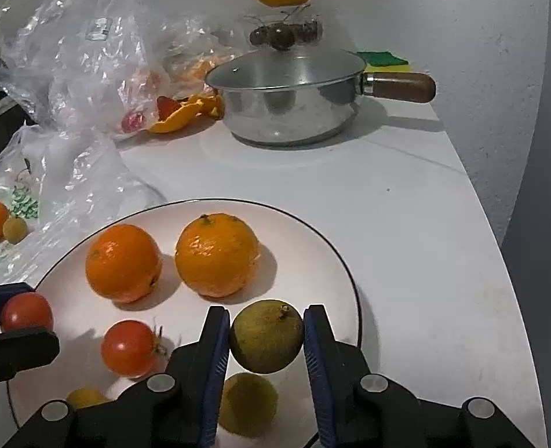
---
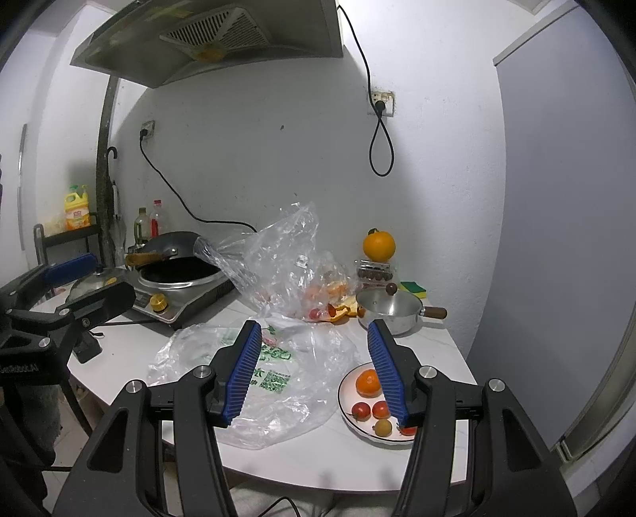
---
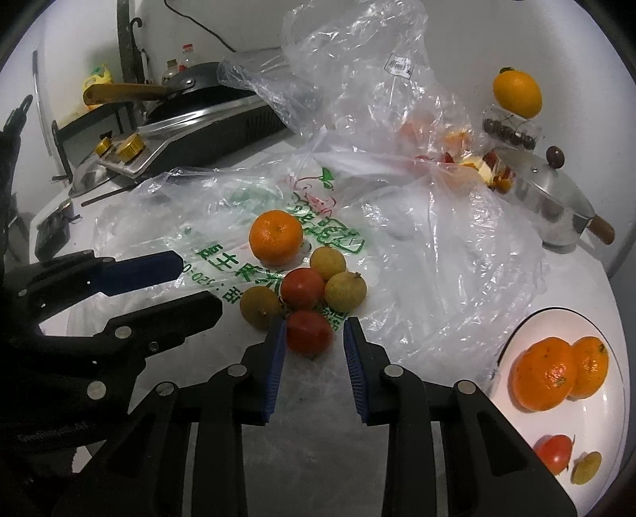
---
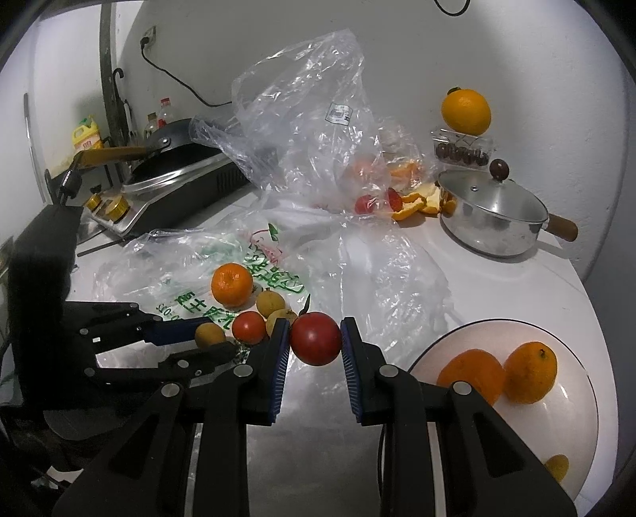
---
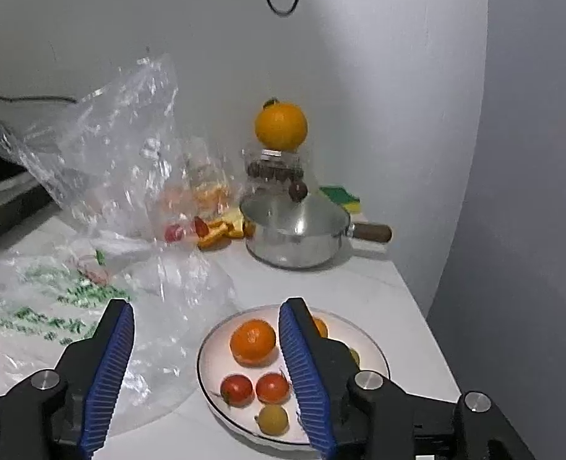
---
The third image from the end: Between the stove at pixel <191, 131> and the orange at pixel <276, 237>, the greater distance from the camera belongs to the stove.
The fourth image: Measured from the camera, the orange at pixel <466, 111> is 296 millimeters away.
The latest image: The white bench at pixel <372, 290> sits 519 millimeters from the camera.
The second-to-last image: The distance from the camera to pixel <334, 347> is 109 millimeters.
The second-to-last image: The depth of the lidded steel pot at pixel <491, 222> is 218 millimeters.
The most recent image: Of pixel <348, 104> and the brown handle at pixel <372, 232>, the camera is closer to the brown handle at pixel <372, 232>.
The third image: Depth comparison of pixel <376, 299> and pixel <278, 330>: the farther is pixel <376, 299>.
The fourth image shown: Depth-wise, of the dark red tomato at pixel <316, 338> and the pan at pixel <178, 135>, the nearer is the dark red tomato.
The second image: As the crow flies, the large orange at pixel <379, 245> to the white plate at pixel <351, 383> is 413 millimeters.
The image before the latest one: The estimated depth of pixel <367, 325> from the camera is 149 millimeters.
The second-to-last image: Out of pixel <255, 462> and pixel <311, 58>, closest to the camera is pixel <255, 462>.
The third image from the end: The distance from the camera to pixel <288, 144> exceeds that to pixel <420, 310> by 241 millimeters.
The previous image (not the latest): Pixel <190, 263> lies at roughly 276 millimeters from the camera.
